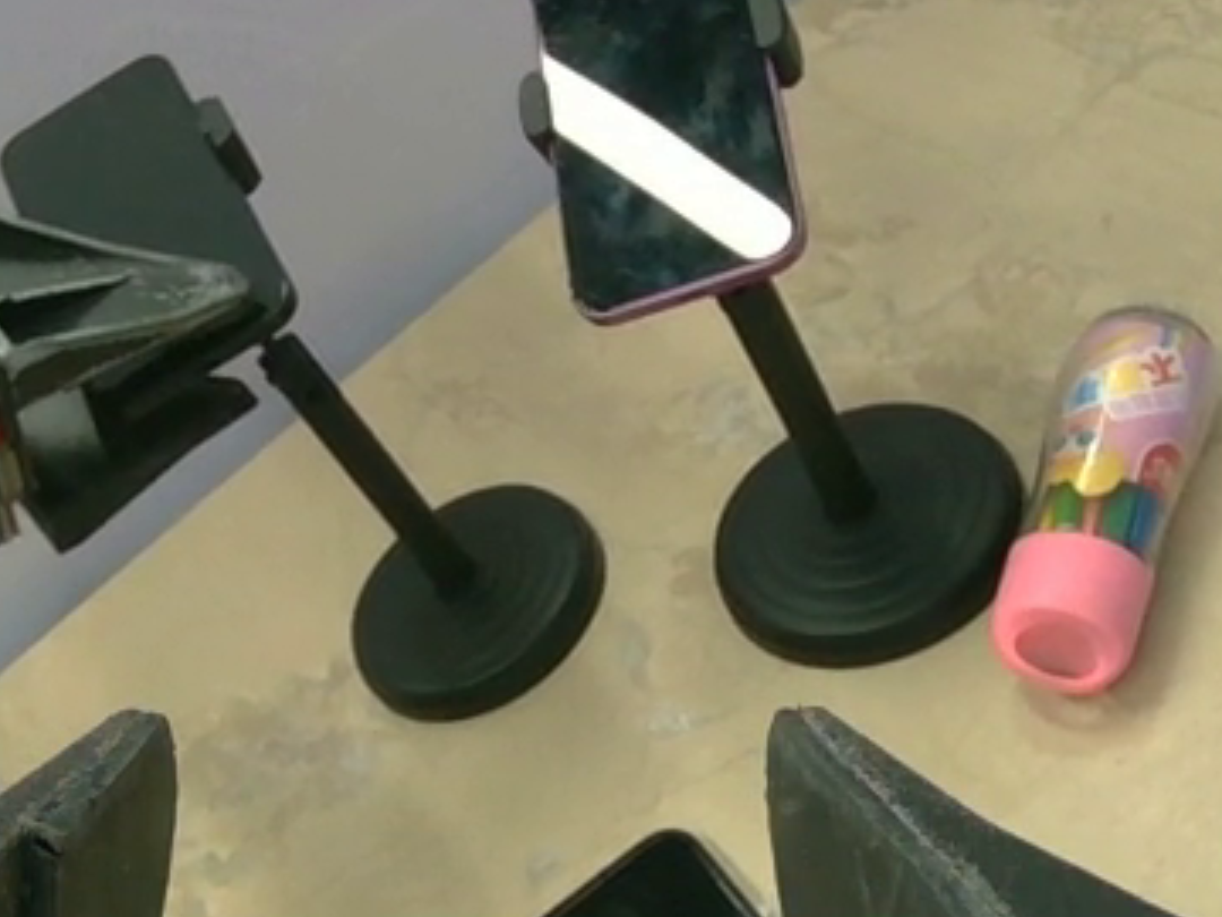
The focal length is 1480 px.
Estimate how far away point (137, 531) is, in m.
0.78
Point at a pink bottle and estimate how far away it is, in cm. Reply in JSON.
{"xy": [1132, 409], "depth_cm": 45.9}
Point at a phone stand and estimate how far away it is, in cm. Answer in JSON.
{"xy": [874, 511], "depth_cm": 51.9}
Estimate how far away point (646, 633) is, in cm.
55.8
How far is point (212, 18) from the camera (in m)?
0.69
